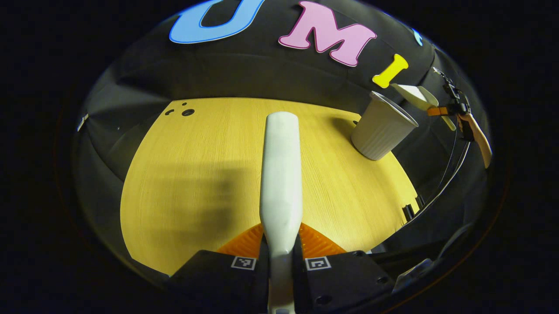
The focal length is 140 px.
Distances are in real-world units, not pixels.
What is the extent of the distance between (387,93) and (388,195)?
0.655 meters

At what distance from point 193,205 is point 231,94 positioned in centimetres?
51.3

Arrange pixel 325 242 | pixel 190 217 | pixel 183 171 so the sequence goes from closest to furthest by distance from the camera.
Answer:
pixel 325 242
pixel 190 217
pixel 183 171

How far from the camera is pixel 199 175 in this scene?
0.286 metres

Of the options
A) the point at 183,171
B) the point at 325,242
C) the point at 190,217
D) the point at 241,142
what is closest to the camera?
the point at 325,242

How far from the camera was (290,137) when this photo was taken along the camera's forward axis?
0.132 meters

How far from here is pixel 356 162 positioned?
43.9cm

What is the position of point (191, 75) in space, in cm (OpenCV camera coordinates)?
(-33.8, -37.1, 36.7)

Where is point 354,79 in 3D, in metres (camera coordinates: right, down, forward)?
(0.351, -0.424, 0.478)

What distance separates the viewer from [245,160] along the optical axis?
0.345 meters

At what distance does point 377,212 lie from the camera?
319 mm

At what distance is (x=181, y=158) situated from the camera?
30.1cm

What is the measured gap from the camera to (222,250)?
78 mm

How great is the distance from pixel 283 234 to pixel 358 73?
0.711 m

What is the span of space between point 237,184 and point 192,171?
119mm

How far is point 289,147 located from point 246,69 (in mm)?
485

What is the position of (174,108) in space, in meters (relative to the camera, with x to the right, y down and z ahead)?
(-0.436, -0.241, 0.424)

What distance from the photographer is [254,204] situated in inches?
10.89

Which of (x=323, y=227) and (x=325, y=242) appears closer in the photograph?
(x=325, y=242)

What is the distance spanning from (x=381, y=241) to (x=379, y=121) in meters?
0.432

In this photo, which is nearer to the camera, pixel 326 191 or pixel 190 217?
pixel 190 217

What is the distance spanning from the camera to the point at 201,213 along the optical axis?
23.4cm

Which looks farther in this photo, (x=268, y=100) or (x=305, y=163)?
(x=268, y=100)
